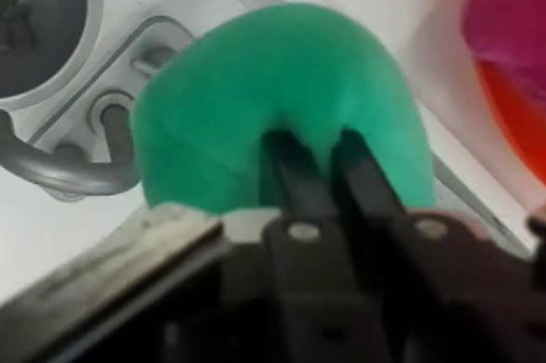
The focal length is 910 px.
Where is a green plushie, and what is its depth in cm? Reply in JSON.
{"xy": [292, 71], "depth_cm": 16.9}
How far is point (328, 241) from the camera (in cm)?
12.6
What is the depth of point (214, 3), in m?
0.663
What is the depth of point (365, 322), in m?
0.101
